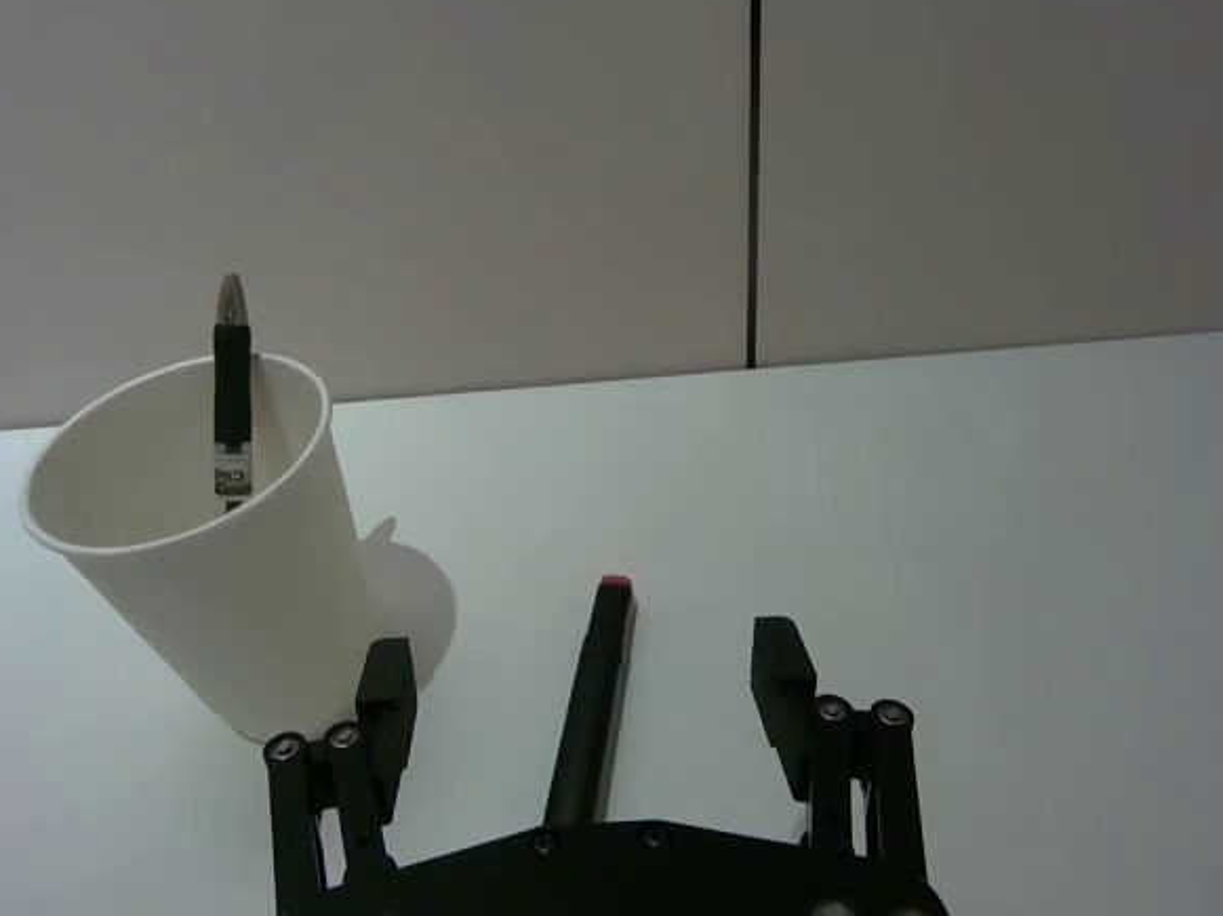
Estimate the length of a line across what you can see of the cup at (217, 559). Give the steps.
Actual size ≈ 7.9 cm
Endpoints: (143, 637), (332, 441)
Apparent size = sqrt((332 - 143)^2 + (637 - 441)^2) = 272 px
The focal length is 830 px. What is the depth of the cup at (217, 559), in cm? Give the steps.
Depth = focal length * actual size / apparent size = 830 * 7.9 / 272 = 24.1 cm
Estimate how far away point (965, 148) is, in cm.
35.2
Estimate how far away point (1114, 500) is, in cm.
33.5
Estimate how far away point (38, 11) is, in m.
0.327
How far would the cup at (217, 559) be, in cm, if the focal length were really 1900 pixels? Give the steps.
Depth = focal length * actual size / apparent size = 1900 * 7.9 / 272 = 55.2 cm
